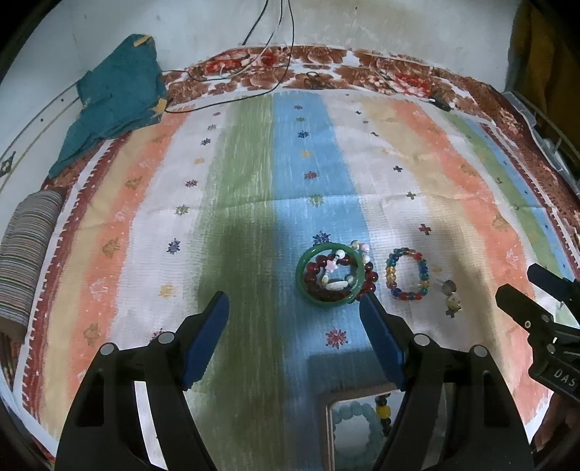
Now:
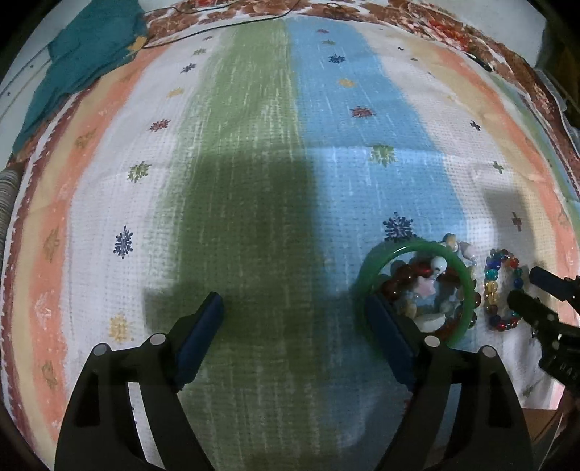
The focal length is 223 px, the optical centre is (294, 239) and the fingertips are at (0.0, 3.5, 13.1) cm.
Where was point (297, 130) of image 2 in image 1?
[270, 190]
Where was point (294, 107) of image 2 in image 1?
[270, 176]
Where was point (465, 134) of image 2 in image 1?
[386, 177]
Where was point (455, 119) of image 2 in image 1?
[380, 168]
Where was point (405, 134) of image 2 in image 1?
[335, 186]
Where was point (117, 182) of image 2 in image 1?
[168, 215]
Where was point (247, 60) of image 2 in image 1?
[244, 140]
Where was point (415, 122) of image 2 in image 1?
[345, 176]
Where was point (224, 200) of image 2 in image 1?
[230, 227]
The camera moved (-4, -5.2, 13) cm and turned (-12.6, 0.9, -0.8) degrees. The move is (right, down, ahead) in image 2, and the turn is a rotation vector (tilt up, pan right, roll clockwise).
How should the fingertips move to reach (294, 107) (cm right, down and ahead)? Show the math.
In image 1: (270, 176)
Lens distortion: large, but it has little effect on this depth
Without the rotation = (270, 176) rotated by (12.6, -0.9, 0.8) degrees = (265, 118)
Shift in x = 265 - 294 = -29 px
Pixels from centre = 265 - 294 = -29 px
Depth = (focal length × move right - pixels from centre × move ahead) / shift = (223 × (-4) - (-29) × 13) / (-29) = (-892 - (-377)) / (-29) = -515 / (-29) = 17.8 cm
Right of the camera ≈ 0.1 cm
Down from the camera ≈ -12.1 cm
From the fingertips = (right, down, depth) - fingertips = (0.1, -12.1, 17.8) - (0.0, 3.5, 13.1) = (0.1, -15.6, 4.7) cm
Would the fingertips close on that exact spot? no
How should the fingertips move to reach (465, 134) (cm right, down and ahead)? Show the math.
In image 1: (386, 177)
Lens distortion: too large to triangulate
Depth ≈ 16.6 cm
Right of the camera ≈ 18.4 cm
Down from the camera ≈ -11.2 cm
From the fingertips = (right, down, depth) - fingertips = (18.4, -11.2, 16.6) - (0.0, 3.5, 13.1) = (18.4, -14.7, 3.5) cm
Would the fingertips close on that exact spot? no
